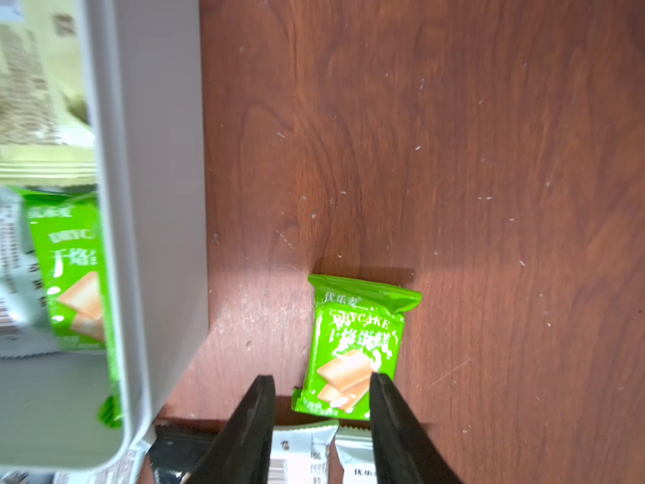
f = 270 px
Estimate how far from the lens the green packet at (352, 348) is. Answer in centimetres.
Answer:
About 12.9 centimeters.
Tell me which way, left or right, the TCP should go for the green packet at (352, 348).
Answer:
Right.
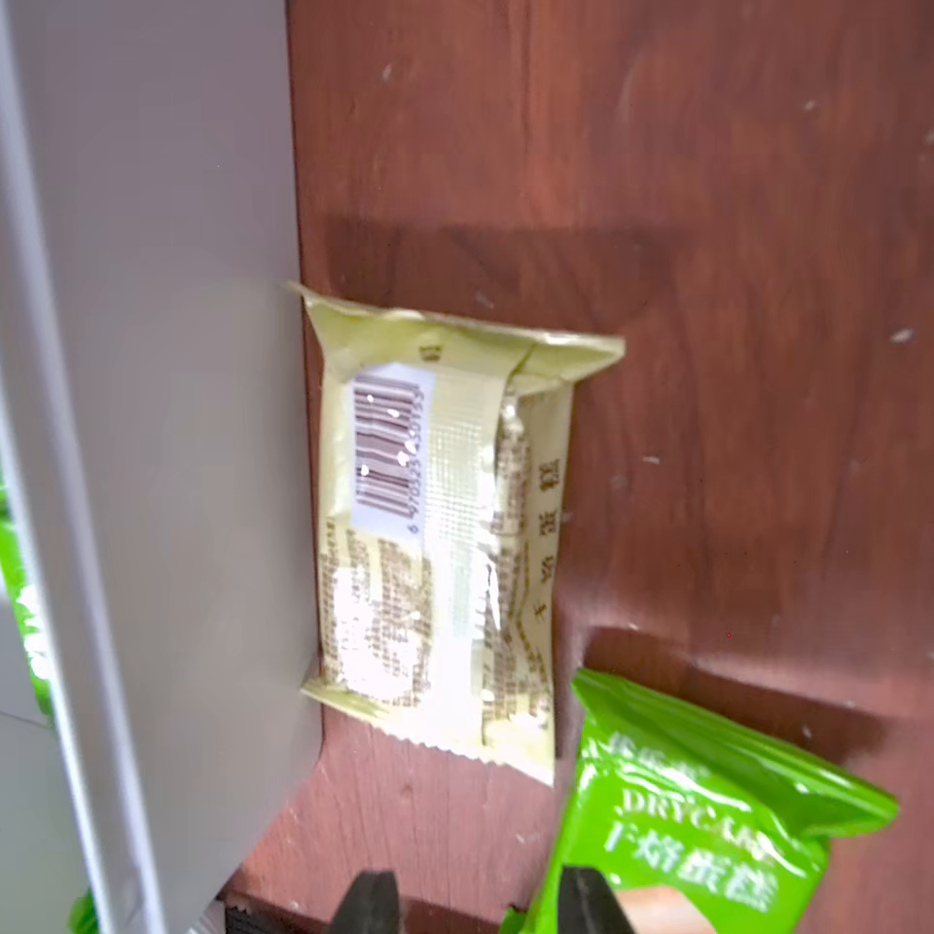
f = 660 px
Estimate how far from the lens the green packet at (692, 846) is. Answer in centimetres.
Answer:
About 11.3 centimeters.
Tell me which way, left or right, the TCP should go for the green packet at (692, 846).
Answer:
Right.
